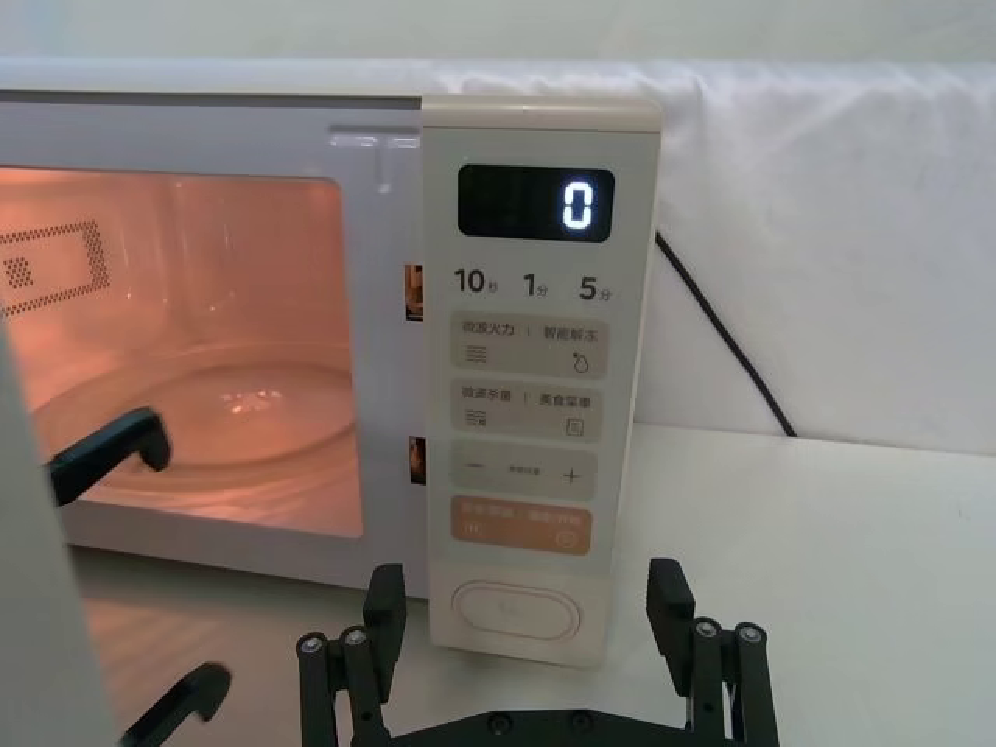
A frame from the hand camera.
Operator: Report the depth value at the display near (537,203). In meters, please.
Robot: 0.202 m
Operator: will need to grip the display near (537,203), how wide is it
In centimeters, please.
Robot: 2.3 cm
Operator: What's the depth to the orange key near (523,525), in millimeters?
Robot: 250 mm
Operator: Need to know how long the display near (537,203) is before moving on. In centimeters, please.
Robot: 5.1 cm
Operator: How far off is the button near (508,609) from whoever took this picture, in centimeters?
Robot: 26.9 cm
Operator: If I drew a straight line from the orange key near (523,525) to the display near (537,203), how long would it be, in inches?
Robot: 5.0 in
